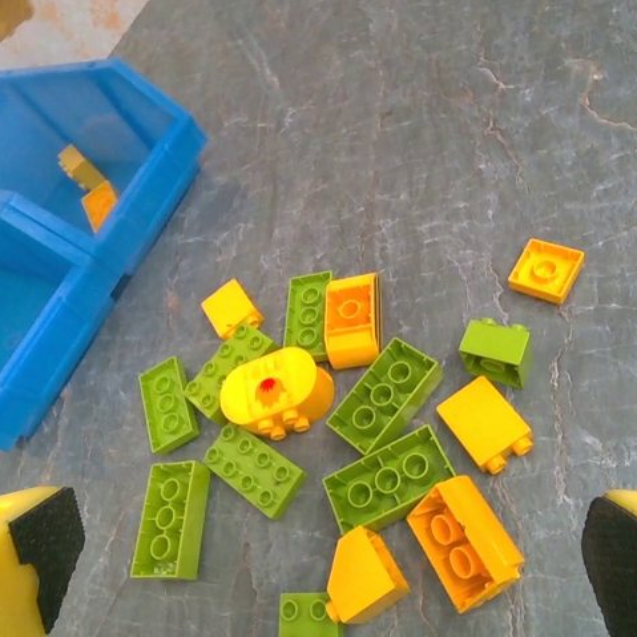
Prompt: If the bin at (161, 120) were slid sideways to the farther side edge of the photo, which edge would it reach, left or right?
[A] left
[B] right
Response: [B]

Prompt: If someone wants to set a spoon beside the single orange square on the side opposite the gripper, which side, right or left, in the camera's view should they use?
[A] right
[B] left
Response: [A]

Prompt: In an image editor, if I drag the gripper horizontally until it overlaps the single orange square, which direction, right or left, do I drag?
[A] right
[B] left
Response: [A]

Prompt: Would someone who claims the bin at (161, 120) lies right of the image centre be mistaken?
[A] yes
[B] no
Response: [A]

